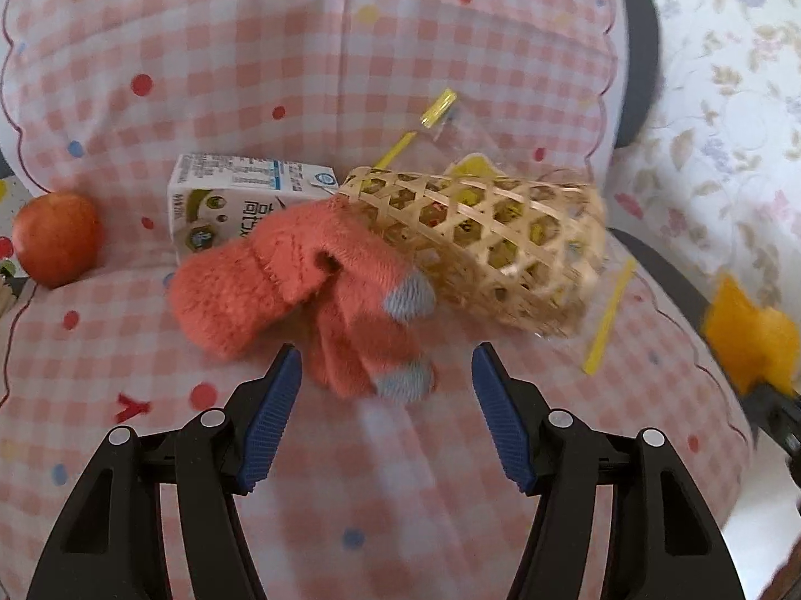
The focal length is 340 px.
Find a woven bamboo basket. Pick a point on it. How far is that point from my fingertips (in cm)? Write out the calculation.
Where the fingertips would meet: at (385, 354), depth: about 13.1 cm
Woven bamboo basket: at (514, 251), depth: about 14.7 cm
Forward = object depth - fingertip depth = 14.7 - 13.1 = 1.6 cm
Right of the fingertips: about 5.8 cm
Down from the fingertips: about -4.1 cm
Distance = sqrt(forward^2 + right^2 + down^2) = sqrt(1.6^2 + 5.8^2 + (-4.1)^2) = 7.3 cm
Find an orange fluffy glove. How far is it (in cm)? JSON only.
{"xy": [314, 254], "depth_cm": 13.5}
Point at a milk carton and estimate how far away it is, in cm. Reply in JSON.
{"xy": [218, 196], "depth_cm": 17.9}
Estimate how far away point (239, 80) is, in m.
0.172
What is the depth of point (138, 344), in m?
0.152
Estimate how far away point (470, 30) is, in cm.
20.3
